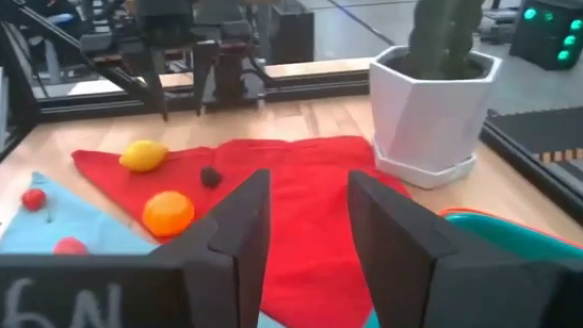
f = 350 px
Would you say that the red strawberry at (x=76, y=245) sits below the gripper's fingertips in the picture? yes
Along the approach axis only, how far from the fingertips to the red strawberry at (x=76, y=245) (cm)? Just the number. 18
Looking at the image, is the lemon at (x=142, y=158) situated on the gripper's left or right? left
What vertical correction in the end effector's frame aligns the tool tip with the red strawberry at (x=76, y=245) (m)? 0.16 down
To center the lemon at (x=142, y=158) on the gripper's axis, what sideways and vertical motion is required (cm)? 19 to the left; 13 down
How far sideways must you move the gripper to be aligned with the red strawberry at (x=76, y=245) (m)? 0.21 to the left
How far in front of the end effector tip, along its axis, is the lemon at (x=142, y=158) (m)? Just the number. 0.32
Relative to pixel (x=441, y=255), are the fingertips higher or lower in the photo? higher
